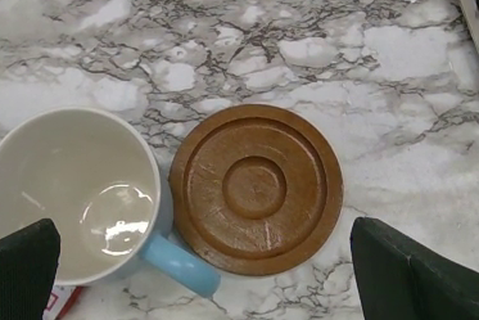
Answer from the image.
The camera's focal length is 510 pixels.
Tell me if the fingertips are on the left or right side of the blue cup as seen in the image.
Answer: right
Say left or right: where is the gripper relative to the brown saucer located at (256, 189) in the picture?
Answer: left
